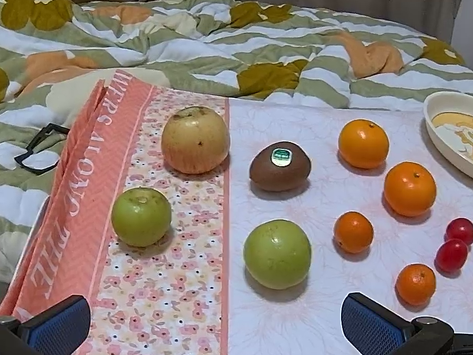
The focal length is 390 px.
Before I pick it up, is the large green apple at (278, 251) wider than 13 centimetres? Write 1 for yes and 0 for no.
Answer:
0
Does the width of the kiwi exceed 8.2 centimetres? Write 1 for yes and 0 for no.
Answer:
0
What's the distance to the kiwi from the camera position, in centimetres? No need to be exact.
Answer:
38 centimetres
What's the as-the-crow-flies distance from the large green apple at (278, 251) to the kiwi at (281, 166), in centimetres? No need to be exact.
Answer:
11 centimetres
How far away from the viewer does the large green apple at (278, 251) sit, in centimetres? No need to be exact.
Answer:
30 centimetres
